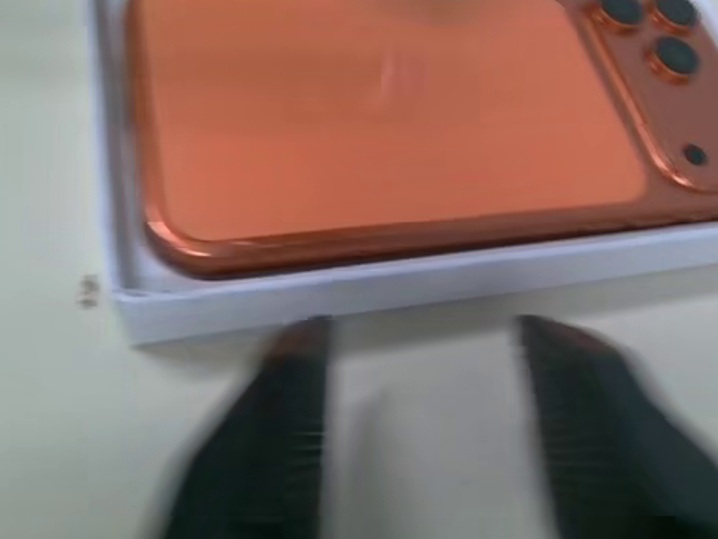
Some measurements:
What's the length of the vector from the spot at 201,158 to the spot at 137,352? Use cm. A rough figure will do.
Roughly 4 centimetres in a straight line.
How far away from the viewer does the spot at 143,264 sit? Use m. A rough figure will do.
Depth: 0.12 metres.
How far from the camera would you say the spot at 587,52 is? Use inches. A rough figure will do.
That's 7 inches.
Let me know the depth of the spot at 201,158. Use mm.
Roughly 120 millimetres from the viewpoint.
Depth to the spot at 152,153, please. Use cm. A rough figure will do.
About 12 centimetres.
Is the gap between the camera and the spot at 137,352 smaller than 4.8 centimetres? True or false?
False.
